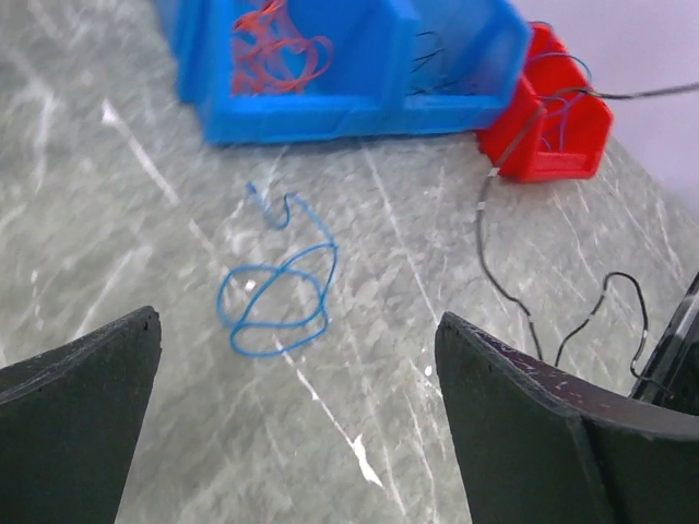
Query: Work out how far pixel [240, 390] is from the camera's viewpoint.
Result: Its depth is about 28 centimetres.
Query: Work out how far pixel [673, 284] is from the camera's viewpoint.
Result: I'd say 56 centimetres.
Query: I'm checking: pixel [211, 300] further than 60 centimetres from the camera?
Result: no
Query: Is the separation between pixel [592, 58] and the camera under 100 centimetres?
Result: yes
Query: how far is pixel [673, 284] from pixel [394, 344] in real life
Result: Approximately 40 centimetres.
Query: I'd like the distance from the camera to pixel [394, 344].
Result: Close to 34 centimetres.
